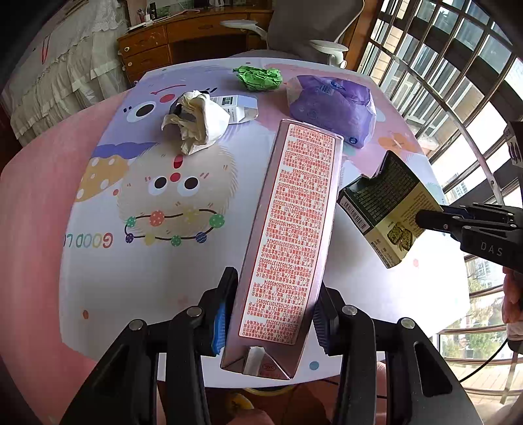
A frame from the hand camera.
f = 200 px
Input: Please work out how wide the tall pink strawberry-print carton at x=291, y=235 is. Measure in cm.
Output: 3.8 centimeters
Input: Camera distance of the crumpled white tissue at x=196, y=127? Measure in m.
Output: 0.219 meters
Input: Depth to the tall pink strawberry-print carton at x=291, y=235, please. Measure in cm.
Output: 9.2 centimeters
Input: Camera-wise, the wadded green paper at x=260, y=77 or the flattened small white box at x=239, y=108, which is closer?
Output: The flattened small white box
